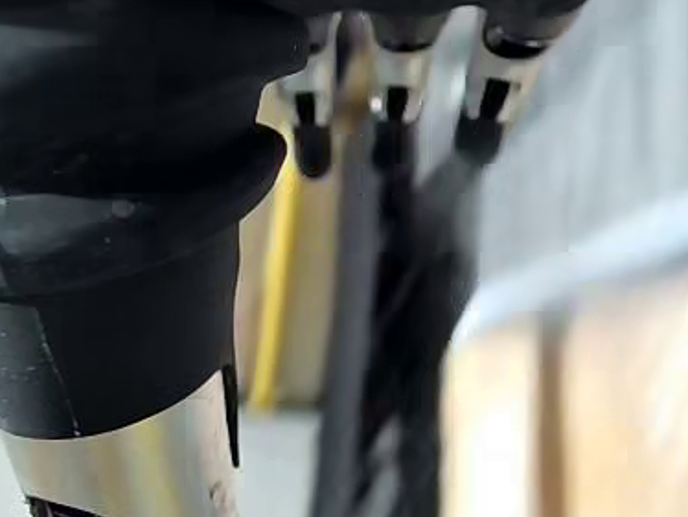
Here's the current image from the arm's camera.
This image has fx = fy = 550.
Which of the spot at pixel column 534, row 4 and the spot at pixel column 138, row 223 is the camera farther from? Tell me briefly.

The spot at pixel column 534, row 4, by depth.

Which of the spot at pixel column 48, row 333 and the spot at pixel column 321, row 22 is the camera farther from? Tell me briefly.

The spot at pixel column 321, row 22, by depth.

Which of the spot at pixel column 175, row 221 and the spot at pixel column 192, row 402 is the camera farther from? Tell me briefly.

The spot at pixel column 192, row 402, by depth.

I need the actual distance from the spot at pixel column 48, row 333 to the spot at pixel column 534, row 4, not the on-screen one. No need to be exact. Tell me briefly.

I get 9cm.

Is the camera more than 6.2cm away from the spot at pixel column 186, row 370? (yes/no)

yes

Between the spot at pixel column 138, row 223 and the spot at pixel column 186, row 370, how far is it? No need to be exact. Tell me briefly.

The distance is about 3cm.

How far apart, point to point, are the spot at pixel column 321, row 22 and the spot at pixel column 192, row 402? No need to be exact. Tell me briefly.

approx 8cm

